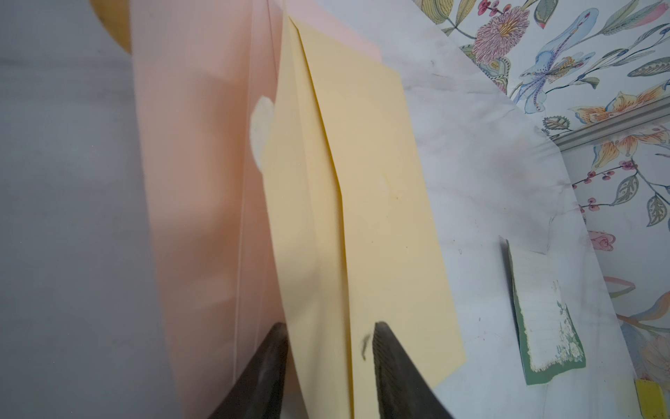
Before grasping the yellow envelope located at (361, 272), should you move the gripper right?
Yes.
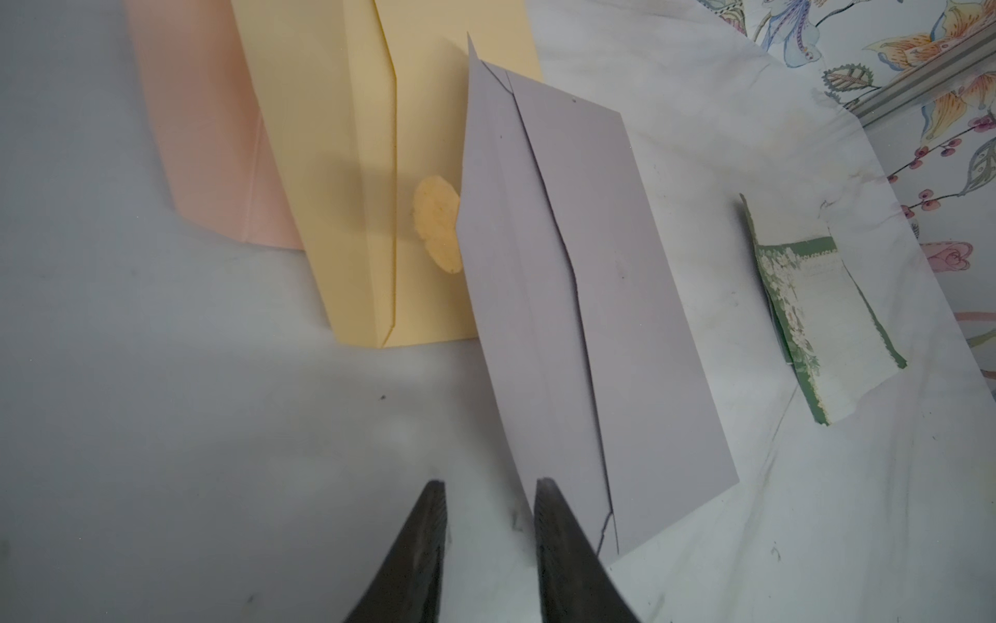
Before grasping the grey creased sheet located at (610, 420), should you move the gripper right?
Yes.
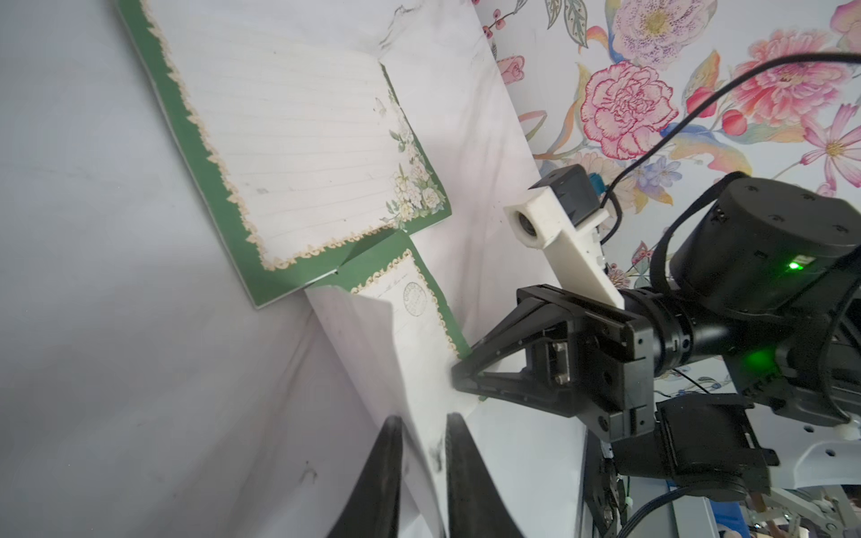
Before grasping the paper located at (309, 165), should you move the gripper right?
No.
